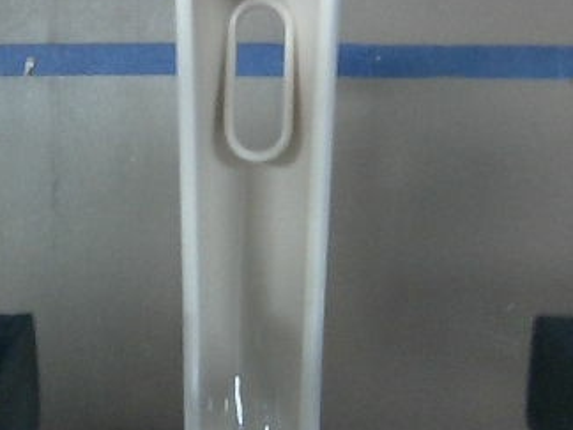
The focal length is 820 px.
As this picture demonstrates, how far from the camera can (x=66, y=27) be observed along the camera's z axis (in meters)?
0.246

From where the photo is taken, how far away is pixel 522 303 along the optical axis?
243 millimetres

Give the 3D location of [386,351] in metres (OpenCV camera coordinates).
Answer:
(0.029, 0.039, 0.246)

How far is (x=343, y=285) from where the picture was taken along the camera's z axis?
24.5 centimetres

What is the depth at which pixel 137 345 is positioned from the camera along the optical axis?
0.250 metres

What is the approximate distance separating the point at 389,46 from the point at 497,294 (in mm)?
78

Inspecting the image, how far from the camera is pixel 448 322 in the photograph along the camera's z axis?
0.802 ft

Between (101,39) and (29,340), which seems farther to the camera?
(101,39)

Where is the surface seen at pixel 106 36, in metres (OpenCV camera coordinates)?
(-0.055, -0.055, 0.245)

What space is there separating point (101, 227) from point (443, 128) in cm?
10.6

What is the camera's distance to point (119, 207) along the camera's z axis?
0.814 ft

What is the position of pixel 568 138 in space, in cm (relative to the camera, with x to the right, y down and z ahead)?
(8.0, -2.2, 24.0)

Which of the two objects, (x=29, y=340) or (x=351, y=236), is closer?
(x=29, y=340)

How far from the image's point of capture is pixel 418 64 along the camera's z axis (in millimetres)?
241

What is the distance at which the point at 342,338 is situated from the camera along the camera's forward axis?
0.246m

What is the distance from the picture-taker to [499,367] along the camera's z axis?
244 mm

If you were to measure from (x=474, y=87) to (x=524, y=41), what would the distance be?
19mm

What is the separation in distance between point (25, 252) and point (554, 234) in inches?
6.19

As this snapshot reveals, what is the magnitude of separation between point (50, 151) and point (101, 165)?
17mm

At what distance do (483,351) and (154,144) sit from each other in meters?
0.114
